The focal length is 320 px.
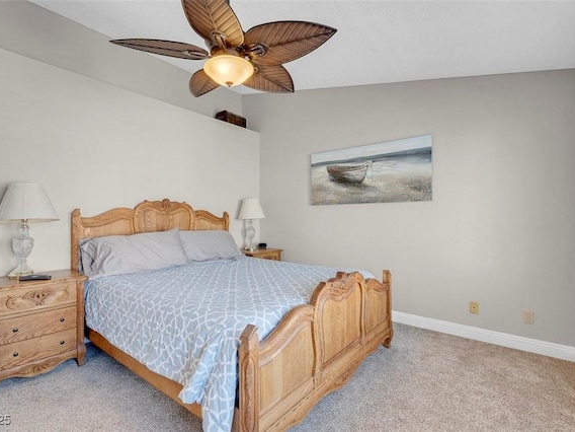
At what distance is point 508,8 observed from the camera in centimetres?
208

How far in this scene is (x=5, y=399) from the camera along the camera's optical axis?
79.6 inches

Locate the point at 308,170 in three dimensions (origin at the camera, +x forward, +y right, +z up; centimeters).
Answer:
(419, 27, 60)

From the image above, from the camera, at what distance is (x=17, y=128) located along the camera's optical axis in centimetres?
249

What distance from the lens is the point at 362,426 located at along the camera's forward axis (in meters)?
1.83

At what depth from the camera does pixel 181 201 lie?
12.3 feet

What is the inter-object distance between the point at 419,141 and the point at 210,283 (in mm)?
2577

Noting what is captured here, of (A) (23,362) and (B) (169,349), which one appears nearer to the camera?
(B) (169,349)

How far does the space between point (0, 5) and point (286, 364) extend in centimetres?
356

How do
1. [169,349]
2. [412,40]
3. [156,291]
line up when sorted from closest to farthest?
[169,349] → [156,291] → [412,40]

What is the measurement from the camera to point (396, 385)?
227 cm

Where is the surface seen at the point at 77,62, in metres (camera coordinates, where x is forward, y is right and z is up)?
(3.01, -2.05, 1.49)

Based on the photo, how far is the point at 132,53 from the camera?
11.3 ft

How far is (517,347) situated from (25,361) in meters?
4.01

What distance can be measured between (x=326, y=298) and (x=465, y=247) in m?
1.96

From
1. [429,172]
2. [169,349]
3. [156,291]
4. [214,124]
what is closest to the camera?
[169,349]

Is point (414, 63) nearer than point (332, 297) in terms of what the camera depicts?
No

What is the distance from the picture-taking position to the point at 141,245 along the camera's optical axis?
9.33 feet

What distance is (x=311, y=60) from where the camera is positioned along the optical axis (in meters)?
3.21

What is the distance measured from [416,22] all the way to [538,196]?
1814 millimetres

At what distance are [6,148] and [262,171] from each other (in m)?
2.92

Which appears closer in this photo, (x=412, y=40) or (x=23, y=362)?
(x=23, y=362)

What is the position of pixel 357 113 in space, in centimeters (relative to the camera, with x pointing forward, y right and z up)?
(379, 83, 122)
